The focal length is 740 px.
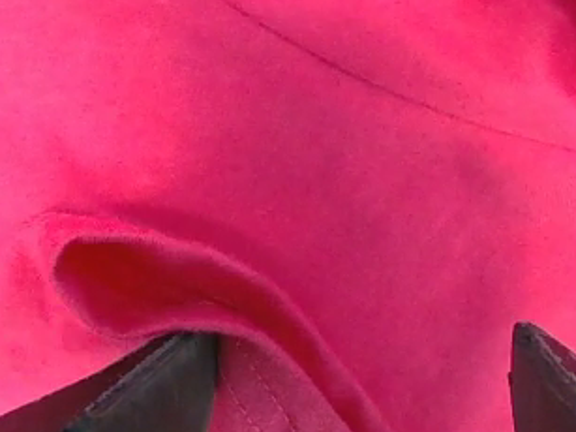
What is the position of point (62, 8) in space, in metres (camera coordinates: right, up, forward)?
(-0.041, 0.039, 0.146)

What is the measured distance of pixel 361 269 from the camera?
16.3 cm

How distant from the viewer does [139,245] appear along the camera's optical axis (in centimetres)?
15.2

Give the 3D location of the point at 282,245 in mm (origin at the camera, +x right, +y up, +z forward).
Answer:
(-1, -6, 160)

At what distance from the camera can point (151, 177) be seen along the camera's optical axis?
154mm

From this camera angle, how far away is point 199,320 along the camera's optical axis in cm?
15.2

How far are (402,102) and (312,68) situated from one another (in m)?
0.020

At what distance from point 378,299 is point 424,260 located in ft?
0.046

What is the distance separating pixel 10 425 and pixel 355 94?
3.62 inches

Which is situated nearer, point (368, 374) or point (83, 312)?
point (83, 312)

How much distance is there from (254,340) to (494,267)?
5.7 cm

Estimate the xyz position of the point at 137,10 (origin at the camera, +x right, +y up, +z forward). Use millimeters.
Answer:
(-28, 39, 147)

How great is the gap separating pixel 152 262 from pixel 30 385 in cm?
3.5

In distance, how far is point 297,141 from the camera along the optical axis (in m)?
0.155

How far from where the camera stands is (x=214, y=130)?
0.503 ft

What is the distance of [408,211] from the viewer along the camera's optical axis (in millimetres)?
161

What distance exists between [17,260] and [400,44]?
0.087 metres

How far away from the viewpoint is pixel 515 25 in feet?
0.494

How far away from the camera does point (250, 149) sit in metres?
0.155
